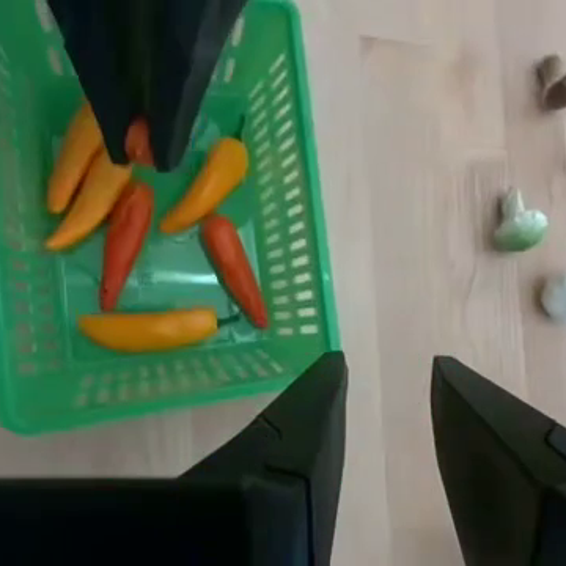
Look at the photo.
| the green basket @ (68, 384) side-to-side offset from the jaws | left: 11.4 centimeters |
| end effector lateral offset to the brown-capped toy mushroom | right: 11.8 centimeters |
| the green basket approach depth from the jaw tips | 6.7 centimeters |
